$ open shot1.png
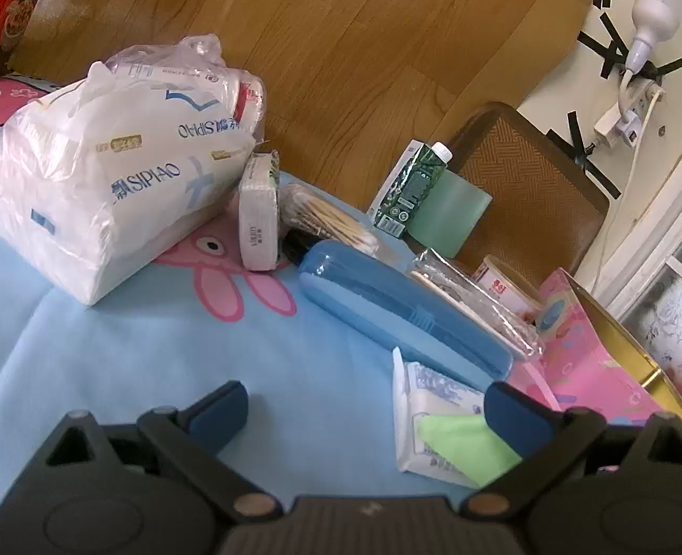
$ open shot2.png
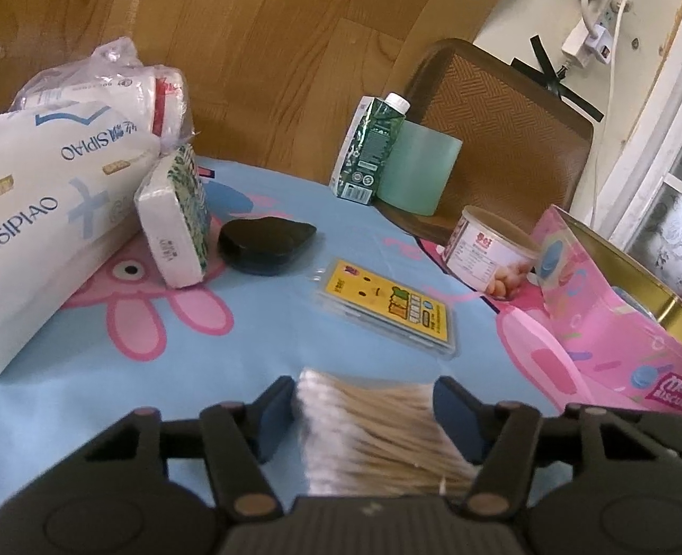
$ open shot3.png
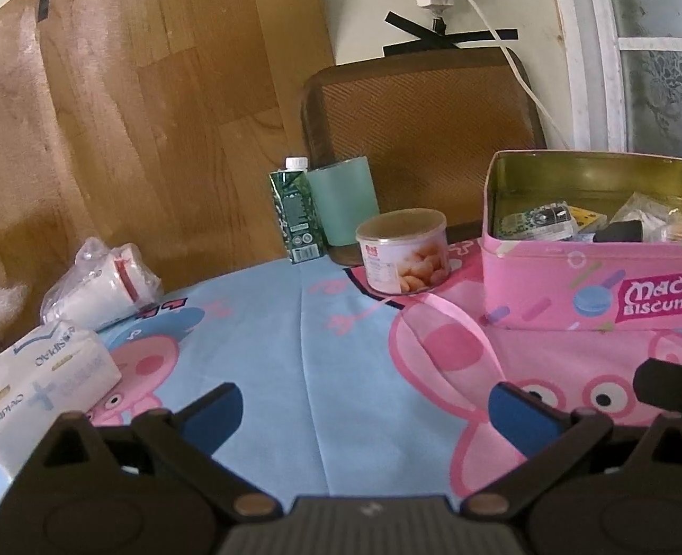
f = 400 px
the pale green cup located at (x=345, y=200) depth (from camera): 19.2 inches.
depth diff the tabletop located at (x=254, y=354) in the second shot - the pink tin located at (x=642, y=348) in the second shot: -2.9 inches.
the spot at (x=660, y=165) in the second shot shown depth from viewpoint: 21.9 inches.
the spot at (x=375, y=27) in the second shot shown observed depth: 15.9 inches.
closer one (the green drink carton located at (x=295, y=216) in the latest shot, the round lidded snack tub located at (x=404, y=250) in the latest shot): The round lidded snack tub.
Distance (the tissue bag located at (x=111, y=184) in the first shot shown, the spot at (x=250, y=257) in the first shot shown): 4.2 inches.
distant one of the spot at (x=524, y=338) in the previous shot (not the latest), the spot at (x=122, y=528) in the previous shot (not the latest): The spot at (x=524, y=338) in the previous shot (not the latest).
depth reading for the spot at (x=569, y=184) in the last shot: 18.3 inches.
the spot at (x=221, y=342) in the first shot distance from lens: 6.9 inches.
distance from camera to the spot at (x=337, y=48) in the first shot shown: 17.0 inches.
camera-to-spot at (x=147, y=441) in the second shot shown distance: 3.0 inches.
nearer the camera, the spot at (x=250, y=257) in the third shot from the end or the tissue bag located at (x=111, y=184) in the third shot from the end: The tissue bag located at (x=111, y=184) in the third shot from the end.
